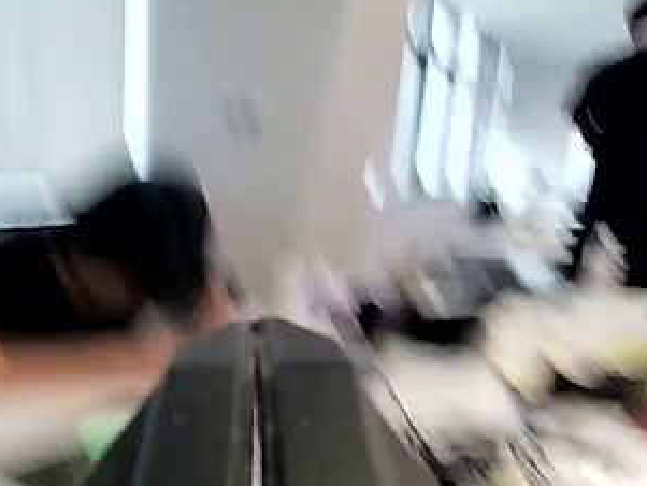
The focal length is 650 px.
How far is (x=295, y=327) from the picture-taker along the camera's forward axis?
0.293ft

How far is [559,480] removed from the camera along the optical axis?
81.9cm

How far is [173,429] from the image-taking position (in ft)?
0.216

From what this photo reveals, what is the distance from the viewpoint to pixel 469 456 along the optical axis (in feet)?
2.720
